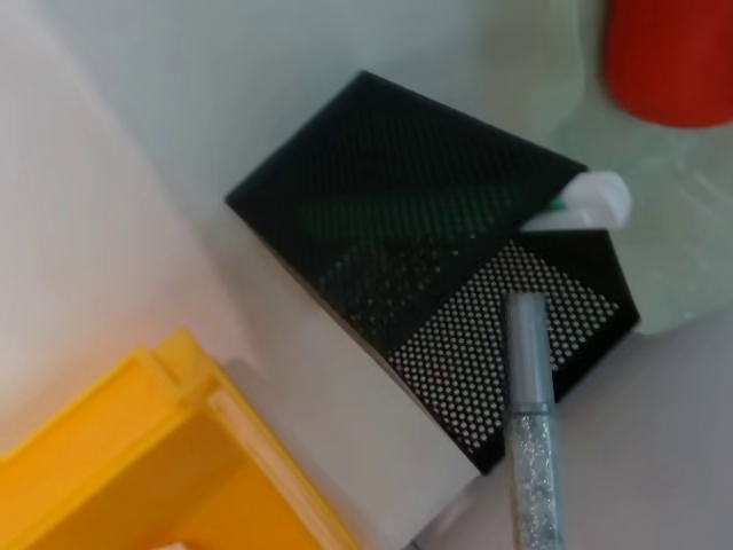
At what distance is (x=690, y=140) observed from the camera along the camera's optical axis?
36.2 centimetres

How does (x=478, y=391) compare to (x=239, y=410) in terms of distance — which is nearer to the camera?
(x=239, y=410)

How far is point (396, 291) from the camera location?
0.181m

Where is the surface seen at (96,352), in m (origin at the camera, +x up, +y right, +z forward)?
(-0.027, -0.098, 0.247)

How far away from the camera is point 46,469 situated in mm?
206

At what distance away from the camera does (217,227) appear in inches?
9.87

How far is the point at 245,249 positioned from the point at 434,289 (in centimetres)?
10.8

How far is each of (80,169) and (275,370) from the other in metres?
0.118

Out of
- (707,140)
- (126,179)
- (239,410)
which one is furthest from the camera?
(707,140)

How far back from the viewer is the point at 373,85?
0.244 m

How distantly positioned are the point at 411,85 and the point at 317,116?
0.043 m

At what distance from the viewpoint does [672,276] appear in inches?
13.85

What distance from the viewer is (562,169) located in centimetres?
17.8

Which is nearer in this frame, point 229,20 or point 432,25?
point 229,20

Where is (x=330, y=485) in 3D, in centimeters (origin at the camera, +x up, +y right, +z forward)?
(-10.4, -2.2, 34.6)

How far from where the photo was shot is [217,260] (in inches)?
10.10

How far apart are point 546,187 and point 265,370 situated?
15.9cm

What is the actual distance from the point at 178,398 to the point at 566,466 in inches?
10.97

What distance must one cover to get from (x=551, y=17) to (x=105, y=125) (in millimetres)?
182

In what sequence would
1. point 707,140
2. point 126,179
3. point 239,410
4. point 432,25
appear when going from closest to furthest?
point 239,410
point 126,179
point 432,25
point 707,140

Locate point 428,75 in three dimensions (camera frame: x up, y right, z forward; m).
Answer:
(0.078, 0.021, 0.270)

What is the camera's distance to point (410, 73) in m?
0.266

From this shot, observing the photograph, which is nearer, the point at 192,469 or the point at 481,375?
the point at 481,375
